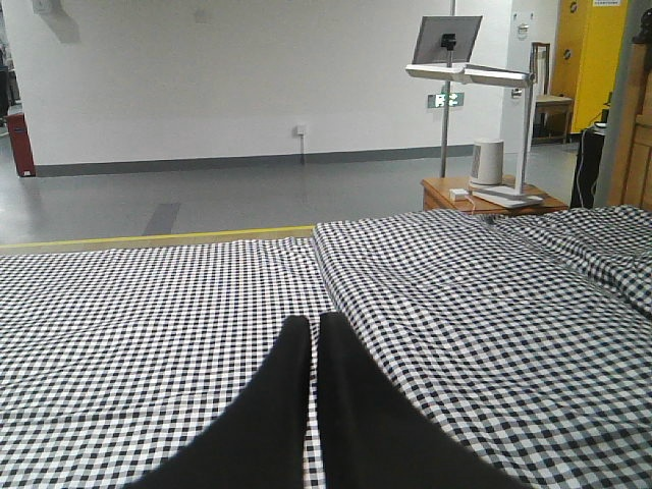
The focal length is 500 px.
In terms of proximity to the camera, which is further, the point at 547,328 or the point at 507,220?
the point at 507,220

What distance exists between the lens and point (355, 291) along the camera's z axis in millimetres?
1045

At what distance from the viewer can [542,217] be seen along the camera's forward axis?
60.33 inches

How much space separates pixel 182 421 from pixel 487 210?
1.290m

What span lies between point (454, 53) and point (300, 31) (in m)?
2.539

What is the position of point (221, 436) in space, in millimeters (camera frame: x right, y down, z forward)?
(-13, 30, 70)

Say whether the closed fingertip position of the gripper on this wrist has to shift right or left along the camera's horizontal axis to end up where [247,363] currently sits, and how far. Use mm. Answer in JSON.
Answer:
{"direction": "left", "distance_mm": 123}

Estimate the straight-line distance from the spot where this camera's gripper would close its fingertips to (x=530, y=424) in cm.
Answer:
62.1

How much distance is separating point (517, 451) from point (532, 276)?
49.8 centimetres

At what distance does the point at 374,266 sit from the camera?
3.824ft

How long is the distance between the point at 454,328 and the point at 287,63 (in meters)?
4.091

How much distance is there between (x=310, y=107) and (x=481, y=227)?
143.42 inches

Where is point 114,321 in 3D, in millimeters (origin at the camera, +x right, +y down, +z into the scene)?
(-424, 210, 1076)

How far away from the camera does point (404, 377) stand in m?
0.750

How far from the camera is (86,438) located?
747 mm

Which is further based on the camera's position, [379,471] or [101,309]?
[101,309]

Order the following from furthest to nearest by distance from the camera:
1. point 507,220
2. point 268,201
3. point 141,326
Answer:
point 268,201 → point 507,220 → point 141,326

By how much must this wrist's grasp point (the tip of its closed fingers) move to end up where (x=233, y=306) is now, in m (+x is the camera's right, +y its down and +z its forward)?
(-0.181, 0.157, 1.008)

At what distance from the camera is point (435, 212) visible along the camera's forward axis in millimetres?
1471

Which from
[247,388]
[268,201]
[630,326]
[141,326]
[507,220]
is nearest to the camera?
[247,388]

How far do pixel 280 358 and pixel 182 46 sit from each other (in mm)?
4770

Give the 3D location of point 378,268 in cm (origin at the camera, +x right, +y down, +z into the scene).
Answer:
(14.6, 10.5, 115.1)

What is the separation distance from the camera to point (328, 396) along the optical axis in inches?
4.06

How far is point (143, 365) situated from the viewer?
921mm

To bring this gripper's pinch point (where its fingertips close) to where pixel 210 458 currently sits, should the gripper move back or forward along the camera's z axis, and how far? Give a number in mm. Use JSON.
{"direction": "back", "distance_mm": 56}

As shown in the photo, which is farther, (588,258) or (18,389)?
(588,258)

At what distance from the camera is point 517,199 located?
1.795 metres
